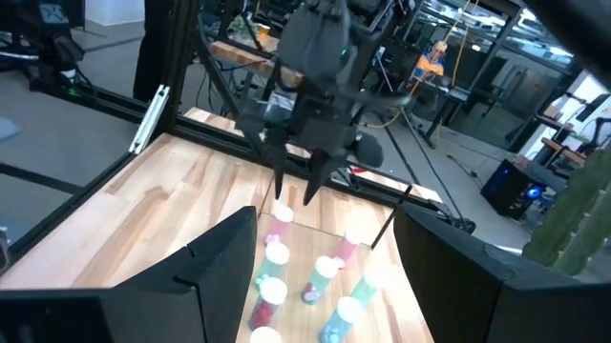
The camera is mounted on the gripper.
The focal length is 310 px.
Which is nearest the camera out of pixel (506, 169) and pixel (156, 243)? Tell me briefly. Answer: Looks like pixel (156, 243).
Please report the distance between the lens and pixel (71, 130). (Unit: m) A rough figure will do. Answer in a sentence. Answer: That's 1.9 m.
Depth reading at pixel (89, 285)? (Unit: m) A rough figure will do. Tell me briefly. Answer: Estimated at 0.4 m.
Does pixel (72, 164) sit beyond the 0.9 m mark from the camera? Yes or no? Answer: yes
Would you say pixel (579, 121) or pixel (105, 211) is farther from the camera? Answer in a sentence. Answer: The more distant is pixel (579, 121).
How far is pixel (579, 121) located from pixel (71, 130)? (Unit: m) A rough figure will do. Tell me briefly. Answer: Around 4.7 m.
